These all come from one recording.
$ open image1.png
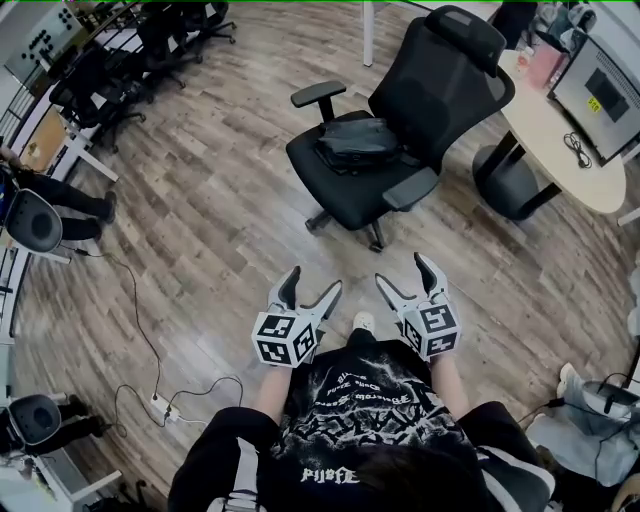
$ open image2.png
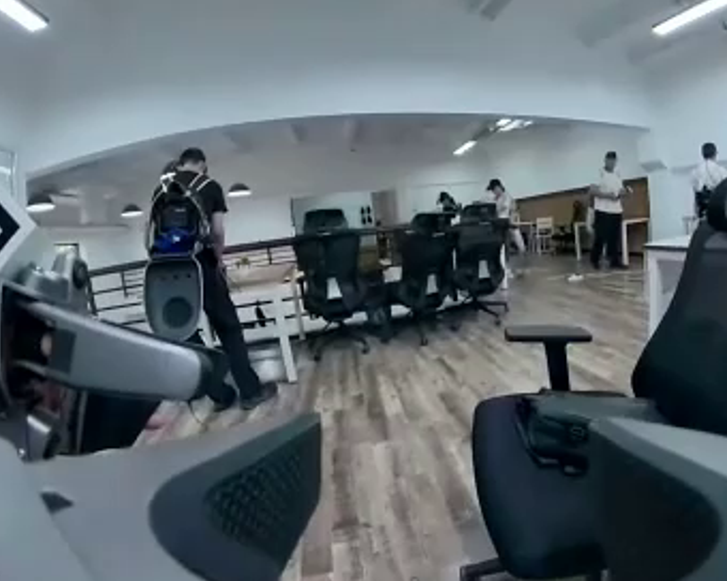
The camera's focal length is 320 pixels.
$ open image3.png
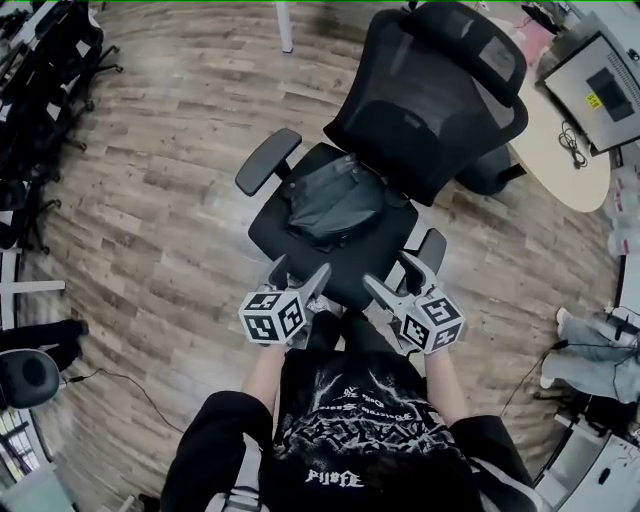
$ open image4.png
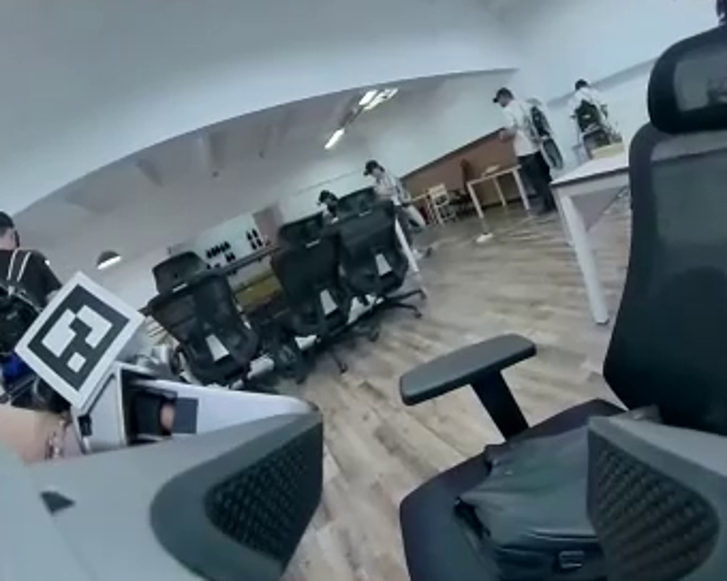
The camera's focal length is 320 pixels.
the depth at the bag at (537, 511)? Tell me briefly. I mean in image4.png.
I'd estimate 0.31 metres.
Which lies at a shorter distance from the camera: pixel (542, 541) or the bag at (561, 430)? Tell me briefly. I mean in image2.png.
Pixel (542, 541), it seems.
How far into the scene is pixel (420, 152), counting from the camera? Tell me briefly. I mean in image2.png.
The depth is 4.85 metres.
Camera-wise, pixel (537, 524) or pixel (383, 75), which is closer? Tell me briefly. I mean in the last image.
Pixel (537, 524), it seems.
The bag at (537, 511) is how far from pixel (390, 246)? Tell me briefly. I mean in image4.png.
Looks like 2.33 metres.
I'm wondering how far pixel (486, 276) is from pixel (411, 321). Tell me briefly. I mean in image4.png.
About 0.81 metres.
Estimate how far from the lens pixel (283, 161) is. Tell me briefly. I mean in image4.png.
It's about 4.99 metres away.
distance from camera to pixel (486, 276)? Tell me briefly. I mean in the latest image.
Somewhere near 2.74 metres.
